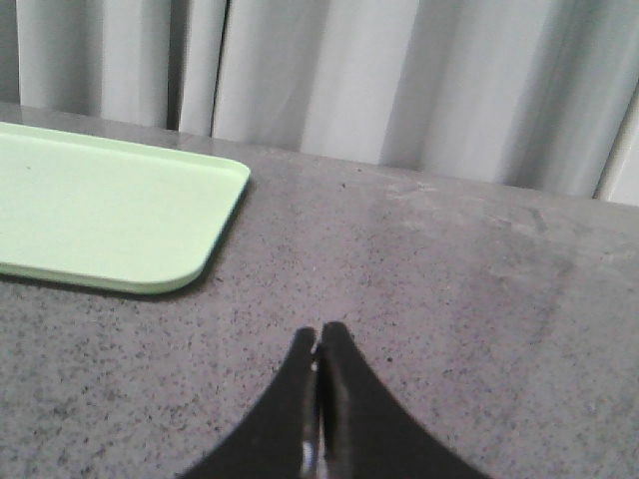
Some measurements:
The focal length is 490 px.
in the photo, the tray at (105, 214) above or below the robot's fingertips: above
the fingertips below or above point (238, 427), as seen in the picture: above
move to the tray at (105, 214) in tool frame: left: 7 inches, down: 2 inches, forward: 11 inches
